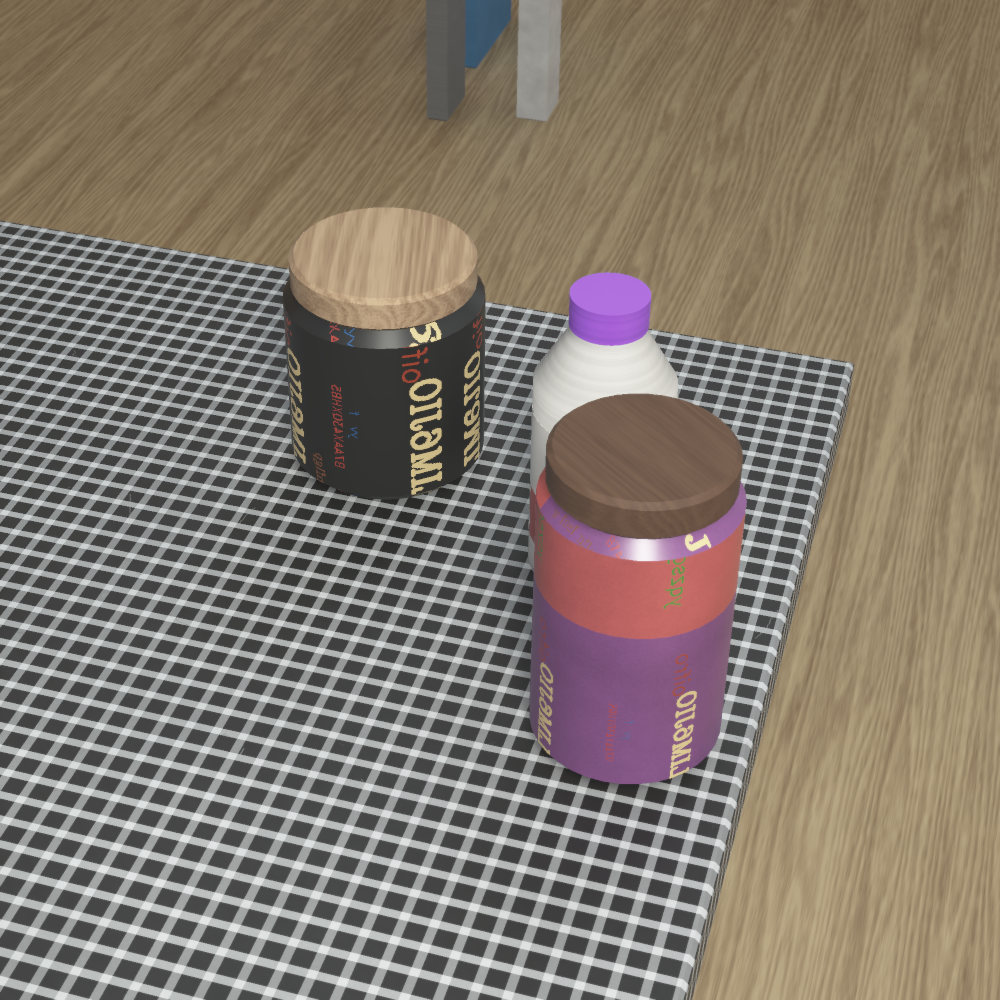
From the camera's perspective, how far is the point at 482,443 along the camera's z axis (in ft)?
2.717

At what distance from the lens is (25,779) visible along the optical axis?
2.229ft

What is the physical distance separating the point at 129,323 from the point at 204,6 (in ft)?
7.927

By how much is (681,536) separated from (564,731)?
96 mm

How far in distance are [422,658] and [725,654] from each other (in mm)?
128

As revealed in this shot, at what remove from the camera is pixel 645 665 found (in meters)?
0.639

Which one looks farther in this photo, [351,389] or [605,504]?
[351,389]

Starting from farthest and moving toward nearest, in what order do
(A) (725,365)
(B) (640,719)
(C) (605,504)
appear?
(A) (725,365), (B) (640,719), (C) (605,504)

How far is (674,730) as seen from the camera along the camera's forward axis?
661mm

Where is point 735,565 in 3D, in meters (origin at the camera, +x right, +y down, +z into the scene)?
(0.078, 0.022, 0.638)

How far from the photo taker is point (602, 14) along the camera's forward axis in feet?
10.475

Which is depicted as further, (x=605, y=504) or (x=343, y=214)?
(x=343, y=214)

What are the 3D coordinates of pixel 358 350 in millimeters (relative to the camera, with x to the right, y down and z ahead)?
(-56, -59, 759)

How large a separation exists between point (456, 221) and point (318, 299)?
1.903 metres

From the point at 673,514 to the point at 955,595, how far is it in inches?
58.36

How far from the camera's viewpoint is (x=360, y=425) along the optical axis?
781 mm

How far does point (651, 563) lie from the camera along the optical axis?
0.612m

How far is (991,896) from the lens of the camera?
5.568 feet

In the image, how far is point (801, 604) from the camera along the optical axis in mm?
2007

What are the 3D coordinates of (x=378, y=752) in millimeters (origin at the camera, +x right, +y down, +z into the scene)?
(-44, 91, 692)

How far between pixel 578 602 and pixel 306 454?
214 mm

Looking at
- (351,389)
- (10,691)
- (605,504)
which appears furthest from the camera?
(351,389)

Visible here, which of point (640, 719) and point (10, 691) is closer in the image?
point (640, 719)
